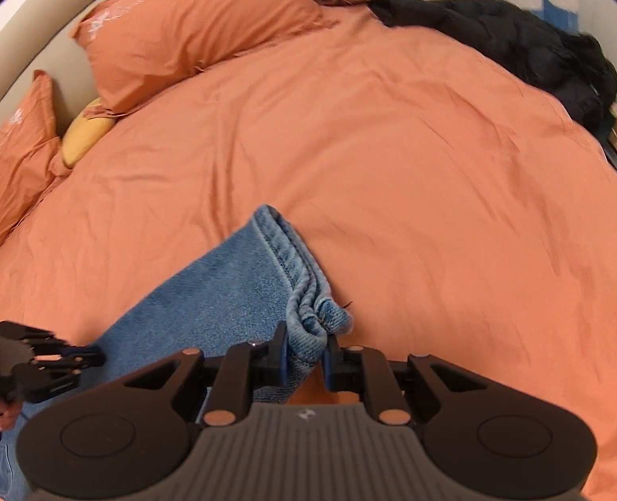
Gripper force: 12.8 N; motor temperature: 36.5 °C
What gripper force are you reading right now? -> My gripper force reading is 12.8 N.
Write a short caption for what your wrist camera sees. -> A gripper pinches a piece of blue denim above a bed with an orange cover.
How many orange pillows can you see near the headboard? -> I can see two orange pillows.
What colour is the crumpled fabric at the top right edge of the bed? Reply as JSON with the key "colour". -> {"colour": "black"}
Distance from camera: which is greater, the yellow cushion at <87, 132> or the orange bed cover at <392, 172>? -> yellow cushion
